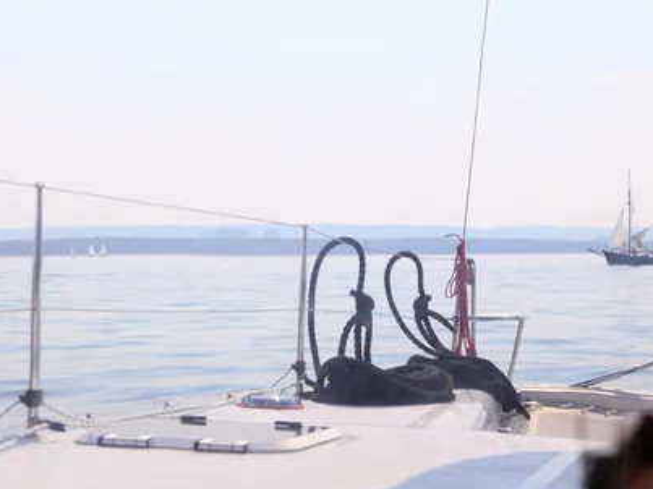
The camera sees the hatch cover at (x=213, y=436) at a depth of 15 feet.
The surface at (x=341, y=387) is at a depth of 19 feet.
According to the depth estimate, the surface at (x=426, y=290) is 22 feet from the camera.
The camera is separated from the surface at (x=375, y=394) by 19 feet.
